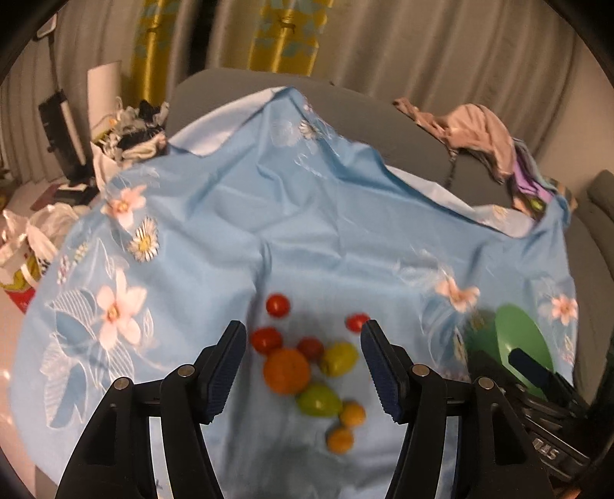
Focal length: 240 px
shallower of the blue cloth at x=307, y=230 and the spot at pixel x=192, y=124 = The blue cloth at x=307, y=230
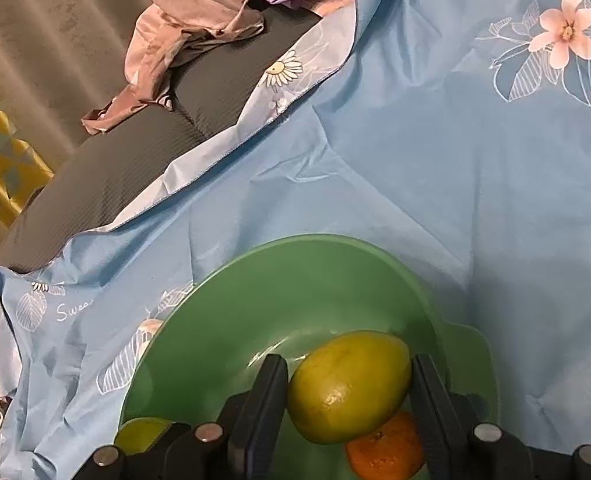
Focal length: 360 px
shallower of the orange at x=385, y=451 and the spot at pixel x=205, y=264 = The orange at x=385, y=451
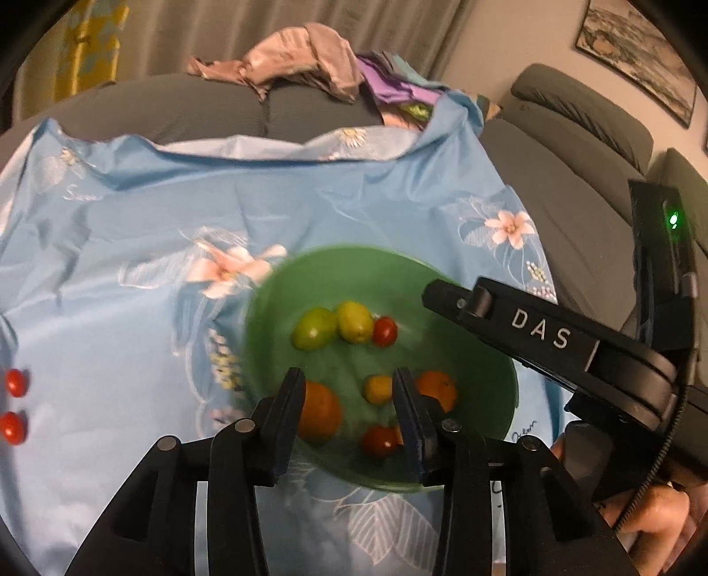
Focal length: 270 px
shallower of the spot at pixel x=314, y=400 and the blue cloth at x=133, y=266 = The spot at pixel x=314, y=400
